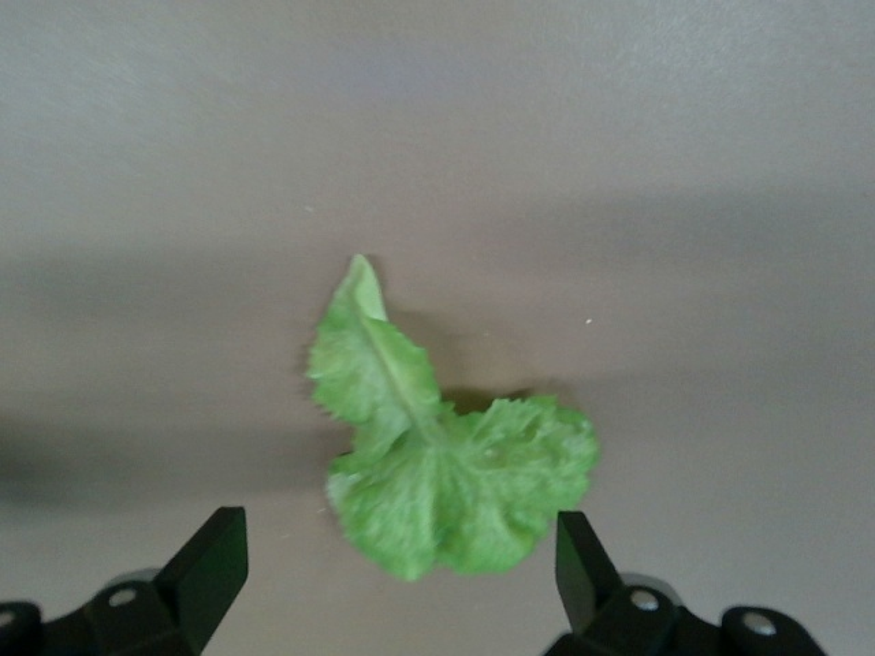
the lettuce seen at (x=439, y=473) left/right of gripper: right
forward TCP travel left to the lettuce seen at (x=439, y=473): 8.2 cm
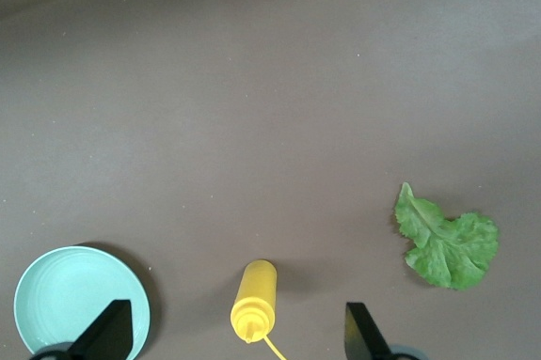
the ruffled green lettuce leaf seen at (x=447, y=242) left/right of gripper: right
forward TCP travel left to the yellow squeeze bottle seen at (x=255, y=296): 22.0 cm
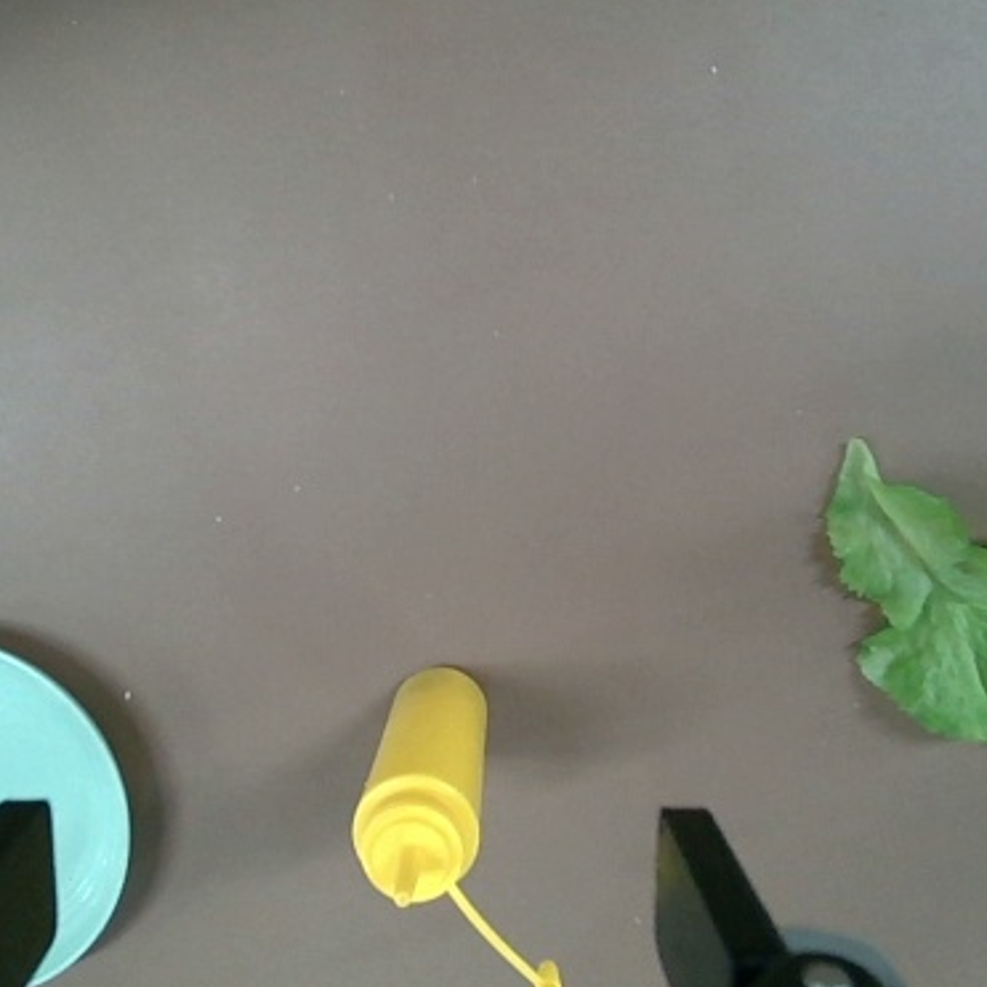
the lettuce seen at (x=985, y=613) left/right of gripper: right
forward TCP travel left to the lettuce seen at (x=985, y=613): 31.4 cm
